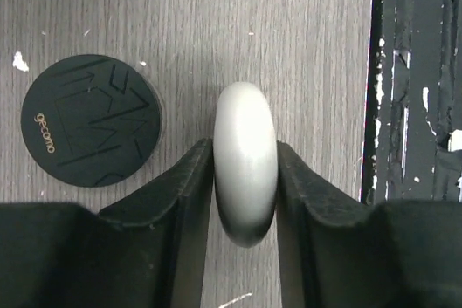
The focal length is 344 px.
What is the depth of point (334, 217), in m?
0.07
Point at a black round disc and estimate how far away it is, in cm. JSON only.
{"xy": [91, 120], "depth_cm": 15.6}
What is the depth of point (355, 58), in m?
0.20
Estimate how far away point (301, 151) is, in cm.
19.6
